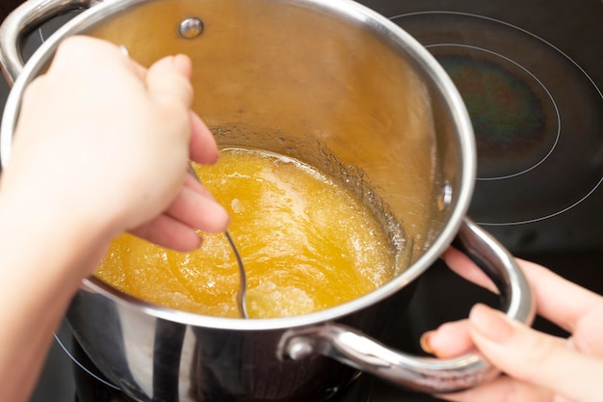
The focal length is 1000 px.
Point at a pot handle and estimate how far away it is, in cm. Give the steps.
Position in the image: (415, 364)
Edges: (282, 357), (527, 285)
Apparent span = sqrt((527 - 282)^2 + (357 - 285)^2) = 255 px
Physical span ≈ 10.0 cm
Distance = focal length * physical span / apparent span = 1000 * 10.0 / 255 = 39.2 cm
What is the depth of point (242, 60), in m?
0.56
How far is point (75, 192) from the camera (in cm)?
35.4
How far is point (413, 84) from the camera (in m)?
0.49
